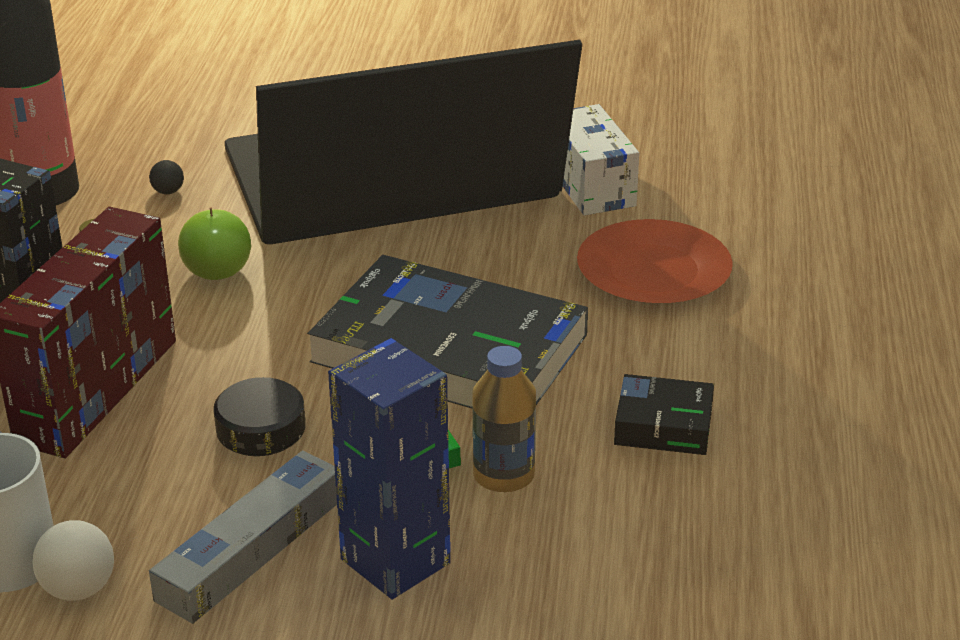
In this photo, does the bottle located at (504, 423) lie less than 1 m from the point the shot was taken from?
Answer:
no
Now find how far the can located at (259, 416) is from the box located at (391, 466). Measure in metres. Leave out the unit.
Answer:
0.27
Does the ball located at (73, 560) lie beyond 3 m of the camera?
Answer:
no
